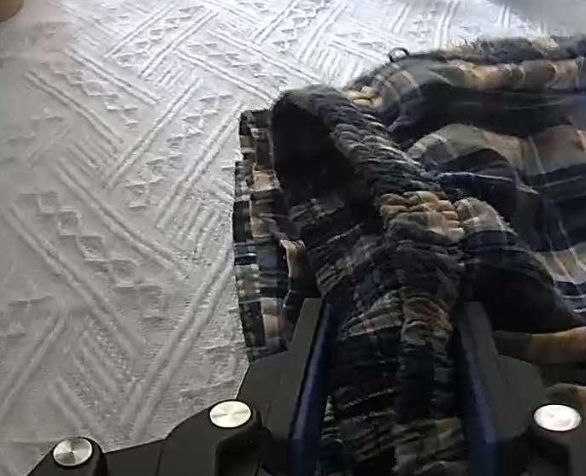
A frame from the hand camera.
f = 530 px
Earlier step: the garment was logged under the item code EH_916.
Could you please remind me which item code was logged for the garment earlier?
The garment was logged under the item code EH_916.

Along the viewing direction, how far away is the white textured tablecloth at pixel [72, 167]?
221 mm

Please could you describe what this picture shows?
A black two-jawed gripper is positioned around the gathered band of a dark plaid garment lying on a white textured cloth.

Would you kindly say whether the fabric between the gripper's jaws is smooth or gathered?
Gathered and bunched up

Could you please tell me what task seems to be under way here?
The gripper seems to be handling a piece of clothing, perhaps to pick it up or fold it.

